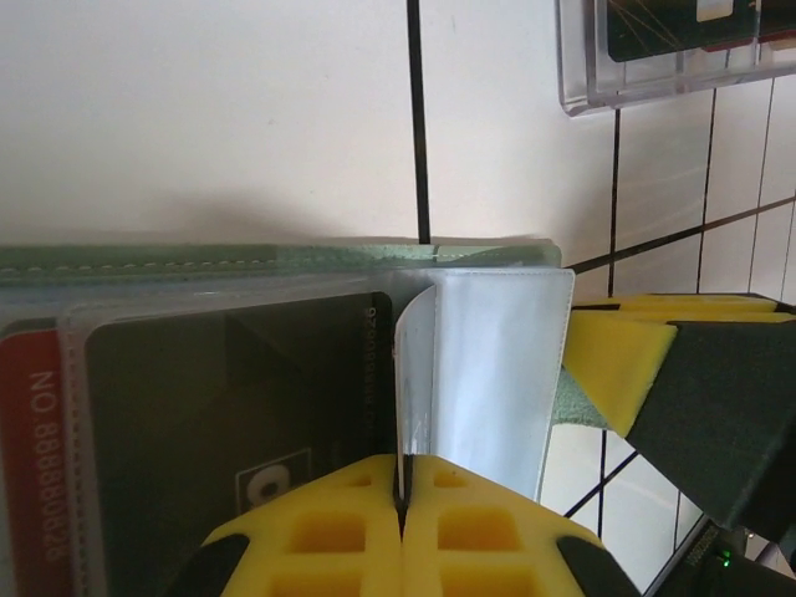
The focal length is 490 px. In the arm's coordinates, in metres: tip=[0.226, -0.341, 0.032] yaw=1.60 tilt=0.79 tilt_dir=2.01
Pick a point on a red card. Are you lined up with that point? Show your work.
Red card: at (25, 462)
Going straight down, the gripper lands at: (337, 443)
Gap right in the picture ~ -0.055 m
Gap up in the picture ~ 0.015 m (measured in the arm's xy plane; from this camera angle, the point appears below the landing spot)
Picture right, in the arm's axes = (cos(yaw), sin(yaw)) = (cos(1.60), sin(1.60)) = (-0.029, 1.000)
Picture up, in the arm's axes = (-sin(yaw), cos(yaw)) = (-1.000, -0.029)
Move = gap right * picture right + gap up * picture up = -0.055 * (-0.029, 1.000) + 0.015 * (-1.000, -0.029) = (-0.013, -0.055) m
Target = tip + move = (0.226, -0.341) + (-0.013, -0.055) = (0.213, -0.396) m
Distance to move = sqrt((-0.013)**2 + (-0.055)**2) = 0.057 m
Lined up (within 0.02 m)? 0.057 >= 0.02, so no
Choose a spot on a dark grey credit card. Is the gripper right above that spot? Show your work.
Dark grey credit card: at (224, 398)
Going straight down, the gripper lands at: (337, 443)
Gap right in the picture ~ -0.025 m
Gap up in the picture ~ 0.017 m
Picture right, in the arm's axes = (cos(yaw), sin(yaw)) = (cos(1.60), sin(1.60)) = (-0.029, 1.000)
Picture up, in the arm's axes = (-sin(yaw), cos(yaw)) = (-1.000, -0.029)
Move = gap right * picture right + gap up * picture up = -0.025 * (-0.029, 1.000) + 0.017 * (-1.000, -0.029) = (-0.016, -0.025) m
Target = tip + move = (0.226, -0.341) + (-0.016, -0.025) = (0.210, -0.366) m
Distance to move = sqrt((-0.016)**2 + (-0.025)**2) = 0.030 m
Lined up (within 0.02 m)? 0.030 >= 0.02, so no
